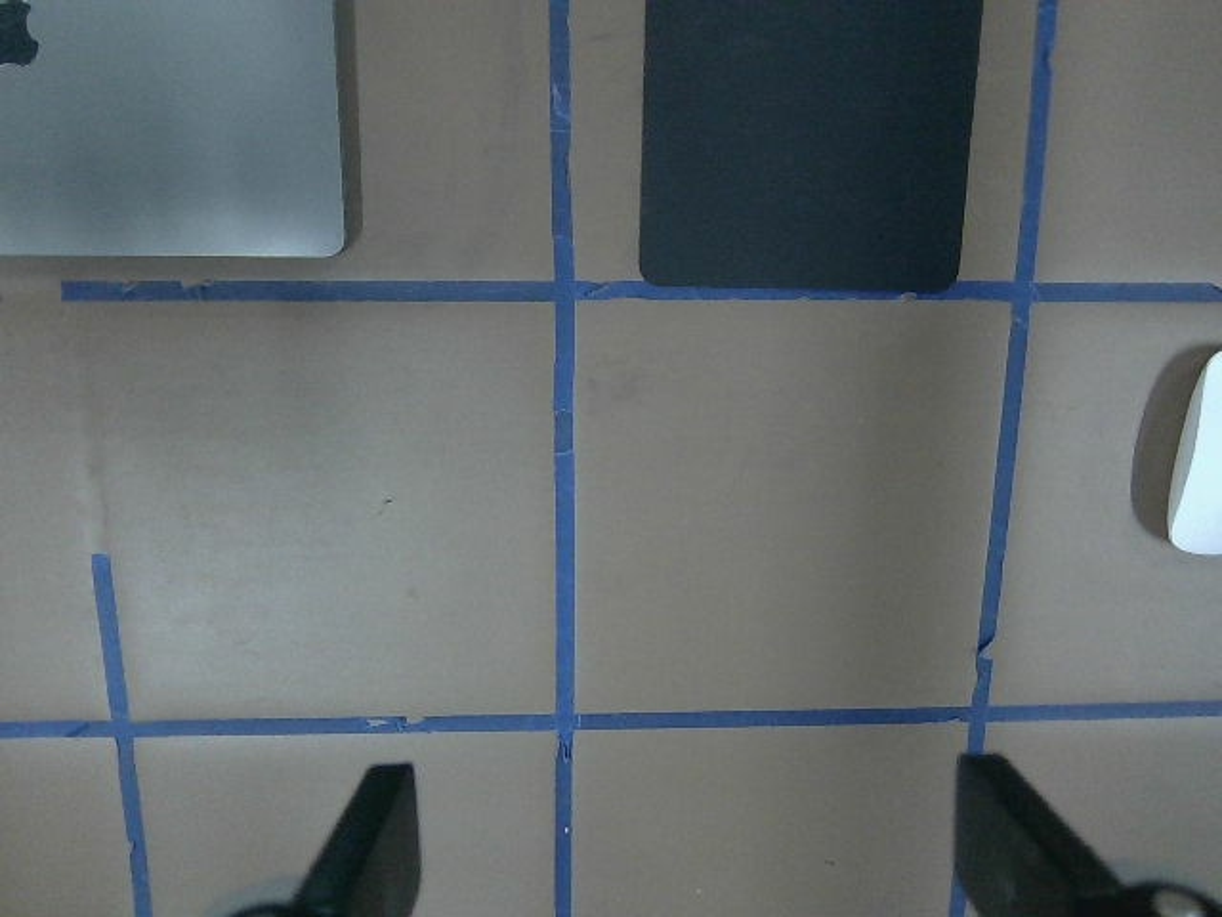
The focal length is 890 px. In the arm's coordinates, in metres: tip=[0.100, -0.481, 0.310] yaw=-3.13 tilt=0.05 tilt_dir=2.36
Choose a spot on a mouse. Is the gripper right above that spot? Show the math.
Mouse: at (1194, 507)
Going straight down, the gripper lands at: (616, 478)
Error right in the picture ≈ 0.308 m
Error up in the picture ≈ -0.022 m
Picture right, in the arm's axes = (cos(yaw), sin(yaw)) = (cos(-3.13), sin(-3.13)) = (-1.000, -0.012)
Picture up, in the arm's axes = (-sin(yaw), cos(yaw)) = (0.012, -1.000)
Move = error right * picture right + error up * picture up = 0.308 * (-1.000, -0.012) + (-0.022) * (0.012, -1.000) = (-0.308, 0.018) m
Target = tip + move = (0.100, -0.481) + (-0.308, 0.018) = (-0.208, -0.463) m
Distance to move = sqrt((-0.308)^2 + 0.018^2) = 0.309 m
Lined up (within 0.02 m)? 0.309 >= 0.02, so no
